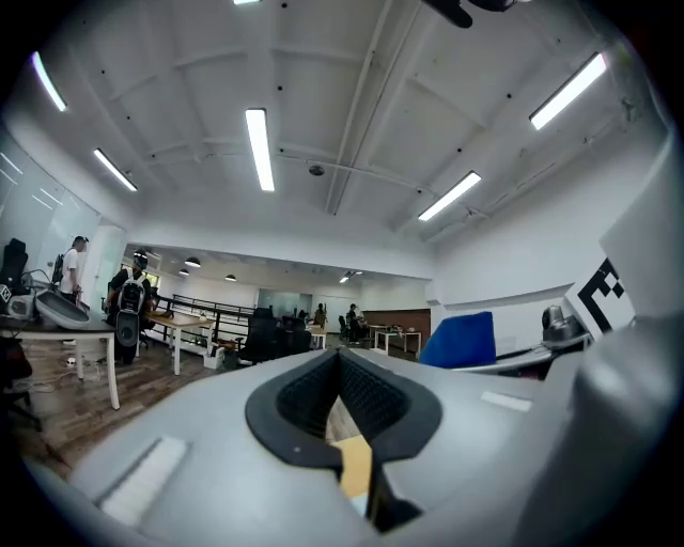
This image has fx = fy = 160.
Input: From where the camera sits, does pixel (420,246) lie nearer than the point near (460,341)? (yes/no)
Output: No.
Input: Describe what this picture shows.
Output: A fisheye view from a gripper with dark jaws shows a white-ceilinged office or workshop with desks, chairs, a few people and long ceiling lights.
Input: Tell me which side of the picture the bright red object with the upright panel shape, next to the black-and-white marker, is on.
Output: The panel-like object near the black-and-white marker is blue, not red, and it's on the right side.
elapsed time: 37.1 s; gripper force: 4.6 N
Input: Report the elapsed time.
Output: The elapsed time is 37.1 s.
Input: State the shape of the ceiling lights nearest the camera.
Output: Long, thin rectangles
